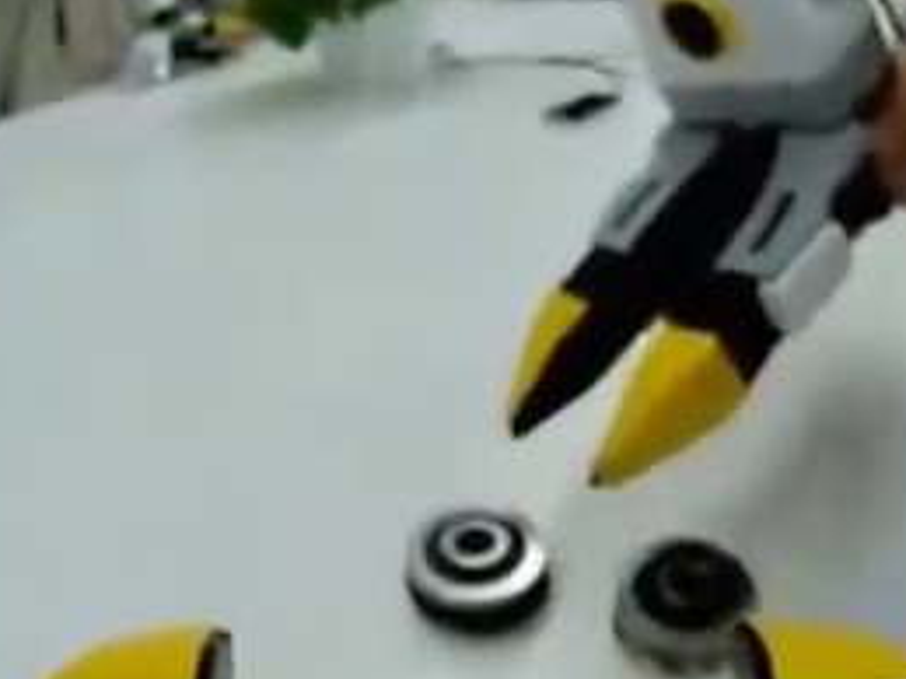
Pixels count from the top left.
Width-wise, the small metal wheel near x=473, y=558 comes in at 1.6 inches.
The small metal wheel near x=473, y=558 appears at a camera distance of 8.1 inches.
